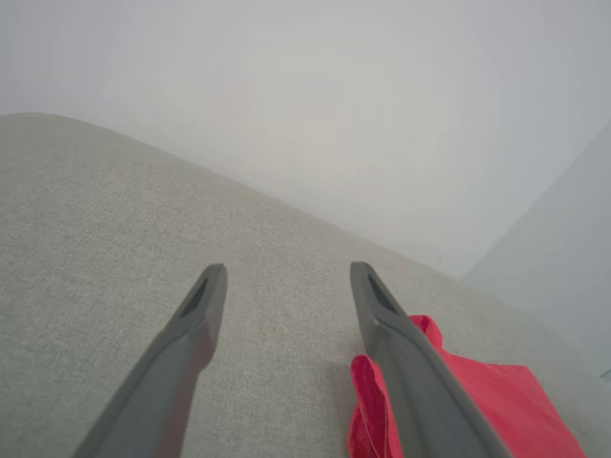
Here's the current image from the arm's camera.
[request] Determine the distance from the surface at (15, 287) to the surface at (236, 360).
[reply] 0.153 m.
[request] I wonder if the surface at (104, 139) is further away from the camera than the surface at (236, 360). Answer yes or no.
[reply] Yes.
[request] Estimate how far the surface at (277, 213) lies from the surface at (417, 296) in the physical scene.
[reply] 0.191 m.
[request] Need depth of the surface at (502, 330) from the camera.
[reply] 0.392 m.
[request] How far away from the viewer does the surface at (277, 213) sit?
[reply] 0.384 m.
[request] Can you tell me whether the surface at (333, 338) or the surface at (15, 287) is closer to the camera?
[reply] The surface at (15, 287).
